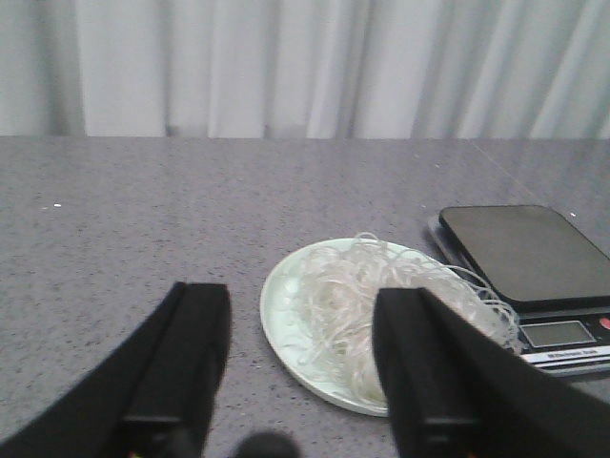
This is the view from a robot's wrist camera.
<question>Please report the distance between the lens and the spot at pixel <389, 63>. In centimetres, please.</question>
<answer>~69.0 cm</answer>
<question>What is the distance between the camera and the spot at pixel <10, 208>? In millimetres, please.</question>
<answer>~484 mm</answer>
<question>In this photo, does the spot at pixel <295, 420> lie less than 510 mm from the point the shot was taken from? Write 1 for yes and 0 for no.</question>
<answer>1</answer>
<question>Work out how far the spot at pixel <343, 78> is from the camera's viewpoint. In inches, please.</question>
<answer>~26.9 in</answer>
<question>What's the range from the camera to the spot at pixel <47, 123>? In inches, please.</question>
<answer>~25.5 in</answer>
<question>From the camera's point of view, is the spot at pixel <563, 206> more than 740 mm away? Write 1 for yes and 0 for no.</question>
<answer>0</answer>
